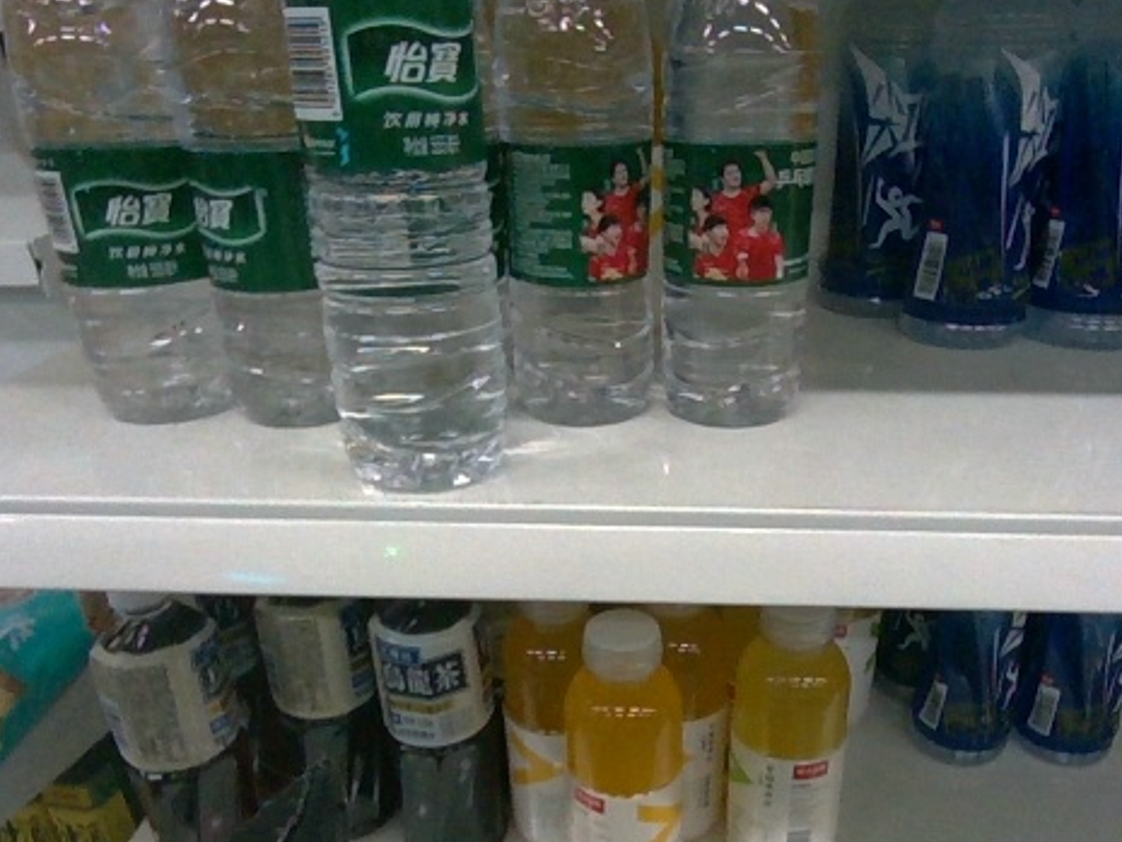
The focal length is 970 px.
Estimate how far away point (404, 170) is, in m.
0.307
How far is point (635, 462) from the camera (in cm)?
39.4
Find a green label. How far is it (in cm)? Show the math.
Pixel: (739, 199)
Edge pixels: (667, 213), (809, 213)
Size in the image = 809 − 667 = 142 px
True size ≈ 5.7 cm
Depth = focal length × true size ÷ size in the image = 970 × 5.7 ÷ 142 = 38.9 cm
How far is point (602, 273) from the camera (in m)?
0.392
